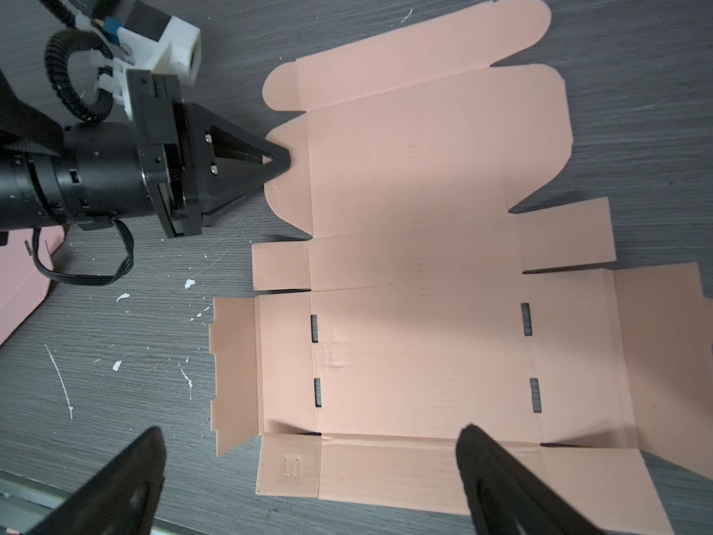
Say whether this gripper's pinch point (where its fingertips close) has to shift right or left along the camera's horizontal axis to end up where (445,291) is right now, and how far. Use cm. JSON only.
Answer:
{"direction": "right", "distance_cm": 7.5}

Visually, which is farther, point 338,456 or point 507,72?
point 507,72

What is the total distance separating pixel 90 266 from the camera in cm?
26.4

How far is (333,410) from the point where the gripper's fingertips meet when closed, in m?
0.139

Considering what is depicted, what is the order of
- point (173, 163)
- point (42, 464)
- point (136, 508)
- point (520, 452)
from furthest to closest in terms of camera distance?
point (42, 464) → point (520, 452) → point (173, 163) → point (136, 508)

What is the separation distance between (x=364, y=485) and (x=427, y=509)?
0.129 feet

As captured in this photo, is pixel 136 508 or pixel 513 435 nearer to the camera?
pixel 136 508

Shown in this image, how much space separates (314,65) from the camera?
250mm

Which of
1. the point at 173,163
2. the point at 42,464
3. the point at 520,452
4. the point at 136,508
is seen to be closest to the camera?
the point at 136,508

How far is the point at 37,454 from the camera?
25.5 cm

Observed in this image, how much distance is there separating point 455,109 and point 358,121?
0.071 meters

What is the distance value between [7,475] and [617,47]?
62.6cm

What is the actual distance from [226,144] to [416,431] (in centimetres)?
23.7

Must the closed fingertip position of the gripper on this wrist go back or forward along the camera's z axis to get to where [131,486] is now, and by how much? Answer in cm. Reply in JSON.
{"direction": "back", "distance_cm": 2.6}

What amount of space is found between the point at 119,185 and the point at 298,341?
0.509ft

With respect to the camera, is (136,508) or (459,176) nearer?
(136,508)

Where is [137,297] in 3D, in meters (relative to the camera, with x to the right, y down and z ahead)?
(-0.206, 0.026, 0.254)

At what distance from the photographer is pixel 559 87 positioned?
0.737ft

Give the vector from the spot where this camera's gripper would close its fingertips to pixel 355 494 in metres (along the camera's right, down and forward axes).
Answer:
(0.013, 0.087, 0.102)

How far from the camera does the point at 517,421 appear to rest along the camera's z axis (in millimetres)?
208

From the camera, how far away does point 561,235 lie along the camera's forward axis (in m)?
0.215

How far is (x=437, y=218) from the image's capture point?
8.91 inches

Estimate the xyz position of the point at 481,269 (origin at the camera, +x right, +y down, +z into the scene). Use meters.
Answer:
(0.083, 0.002, 0.219)

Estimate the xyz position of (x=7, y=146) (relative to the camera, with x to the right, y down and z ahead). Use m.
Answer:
(-0.187, -0.062, 0.135)

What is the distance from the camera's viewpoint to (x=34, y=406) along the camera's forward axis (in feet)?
0.853

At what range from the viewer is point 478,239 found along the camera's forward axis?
221 millimetres

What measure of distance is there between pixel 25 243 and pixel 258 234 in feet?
0.920
